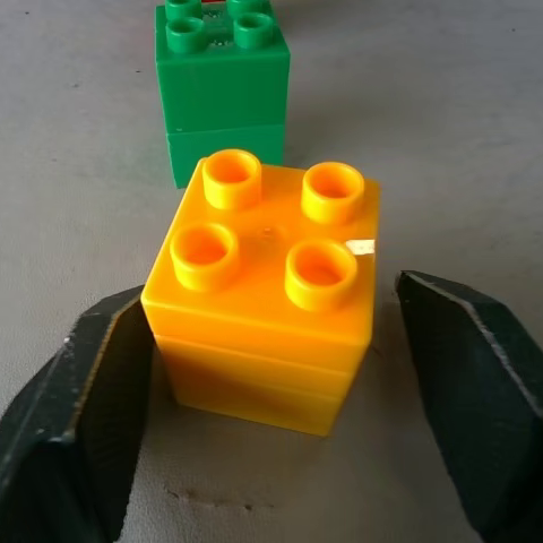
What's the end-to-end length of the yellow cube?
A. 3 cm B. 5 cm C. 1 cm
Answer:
B.
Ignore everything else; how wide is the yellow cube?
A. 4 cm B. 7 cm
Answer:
A.
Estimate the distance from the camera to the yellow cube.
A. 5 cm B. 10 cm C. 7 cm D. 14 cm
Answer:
C.
